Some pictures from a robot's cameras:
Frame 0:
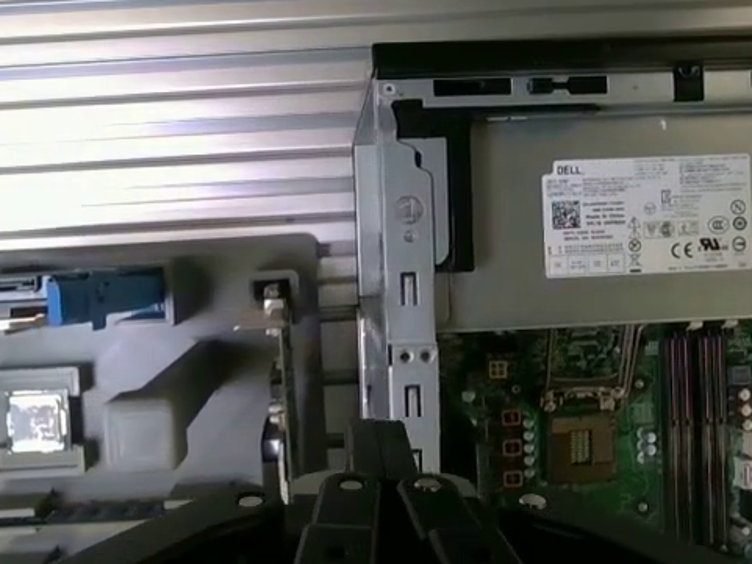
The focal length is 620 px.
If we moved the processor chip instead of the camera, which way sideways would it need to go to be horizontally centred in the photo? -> Right.
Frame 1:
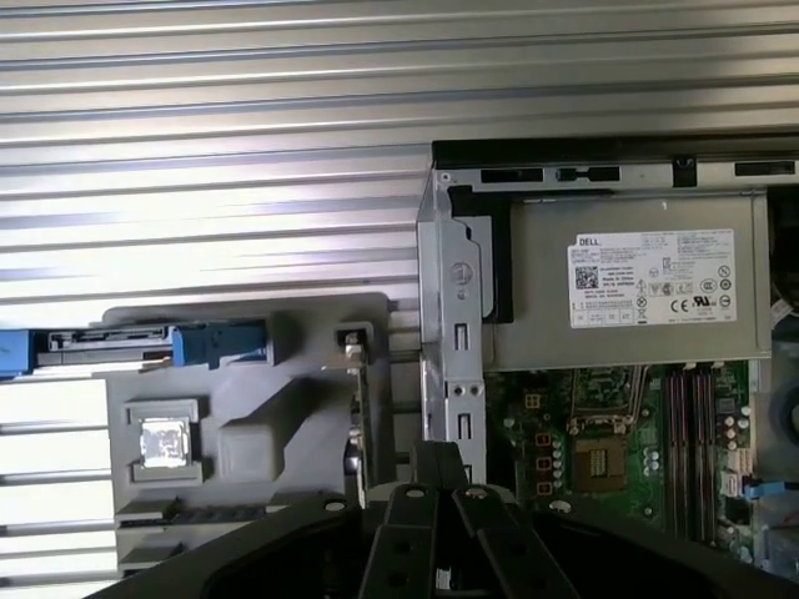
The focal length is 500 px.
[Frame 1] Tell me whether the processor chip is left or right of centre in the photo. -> Left.
